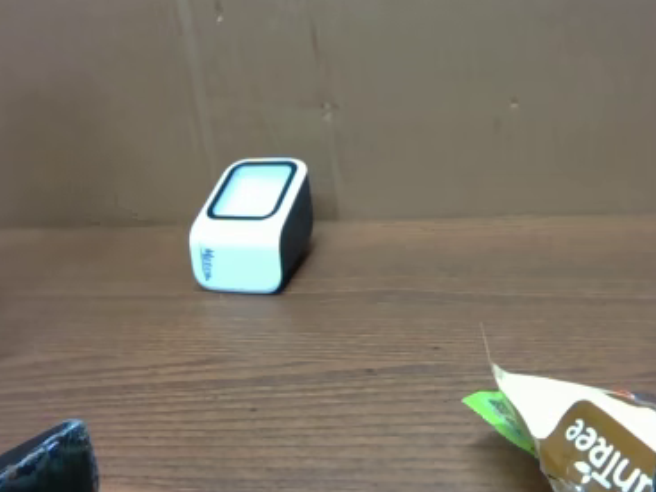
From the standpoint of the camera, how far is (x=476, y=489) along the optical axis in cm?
30.6

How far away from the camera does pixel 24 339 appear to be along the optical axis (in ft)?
1.702

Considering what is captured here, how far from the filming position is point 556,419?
0.241 m

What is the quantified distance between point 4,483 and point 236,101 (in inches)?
23.40

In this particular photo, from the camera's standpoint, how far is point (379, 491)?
1.039 ft

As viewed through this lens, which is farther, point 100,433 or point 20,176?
point 20,176

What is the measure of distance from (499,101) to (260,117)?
10.04 inches

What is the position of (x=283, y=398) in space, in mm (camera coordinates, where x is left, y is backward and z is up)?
(29, -399, -103)

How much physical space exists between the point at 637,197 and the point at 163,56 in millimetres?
521

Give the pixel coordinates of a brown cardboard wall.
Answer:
(521, 65)

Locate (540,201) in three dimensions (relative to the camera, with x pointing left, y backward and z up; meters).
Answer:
(-0.225, -0.597, 0.047)

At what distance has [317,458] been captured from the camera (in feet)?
1.128

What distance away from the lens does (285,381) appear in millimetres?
414

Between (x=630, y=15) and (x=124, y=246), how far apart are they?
0.573 metres

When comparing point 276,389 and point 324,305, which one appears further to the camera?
point 324,305

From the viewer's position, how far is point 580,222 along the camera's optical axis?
1.879 feet

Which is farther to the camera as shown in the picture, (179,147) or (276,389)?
(179,147)

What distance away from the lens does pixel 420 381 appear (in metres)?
0.393
